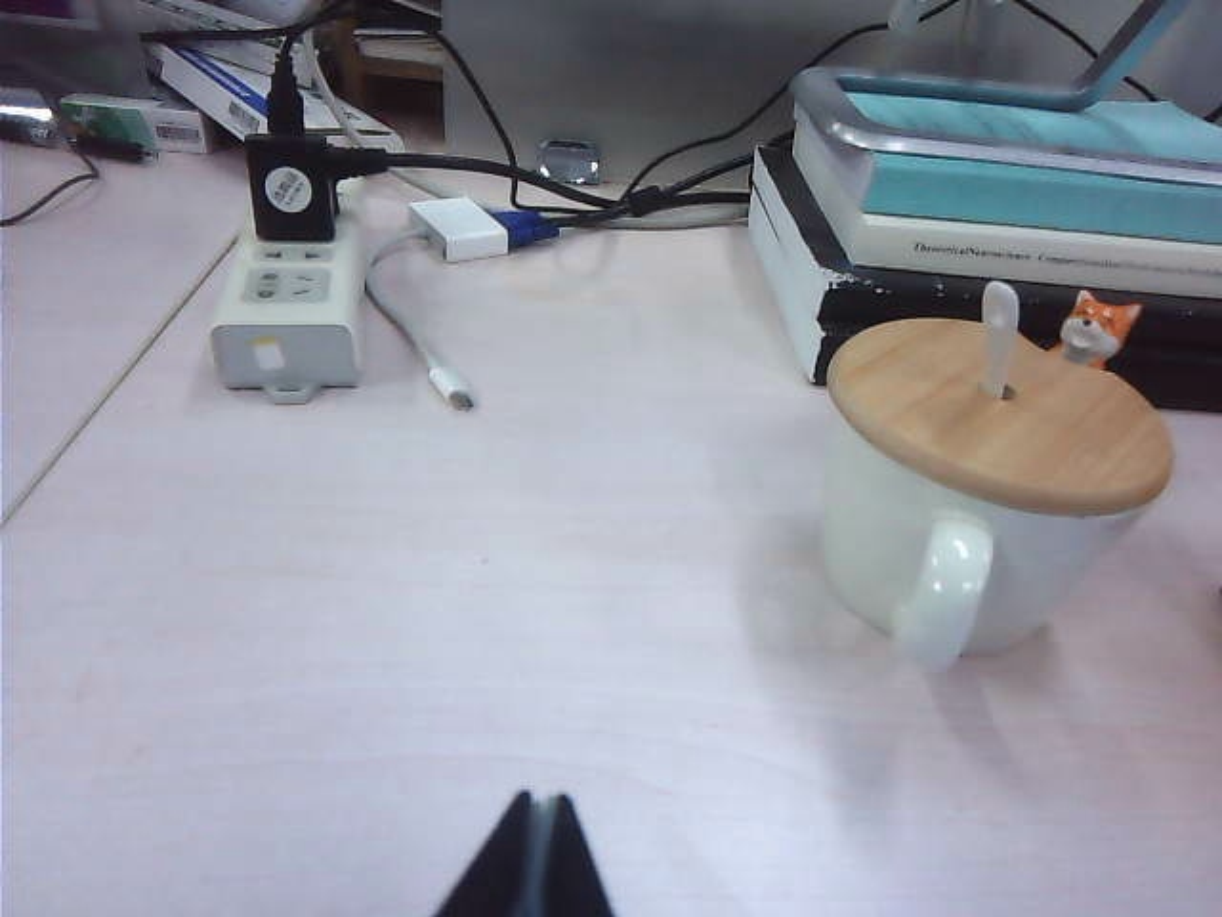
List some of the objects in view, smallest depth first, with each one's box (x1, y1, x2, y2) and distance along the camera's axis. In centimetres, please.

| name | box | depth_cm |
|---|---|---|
| white mug | [823, 415, 1148, 669] | 23.1 |
| round wooden lid | [829, 319, 1172, 516] | 25.8 |
| orange fox figurine | [1054, 290, 1142, 369] | 29.6 |
| white power strip | [210, 191, 367, 405] | 35.9 |
| black power adapter | [244, 134, 390, 241] | 40.8 |
| thick book | [792, 73, 1222, 243] | 41.6 |
| thick book | [792, 113, 1222, 298] | 42.6 |
| thick book | [748, 147, 1222, 411] | 43.3 |
| black cable | [386, 153, 615, 208] | 54.1 |
| black cable | [552, 191, 750, 229] | 55.7 |
| black cable | [139, 0, 351, 44] | 57.4 |
| small green white box | [61, 94, 216, 153] | 58.1 |

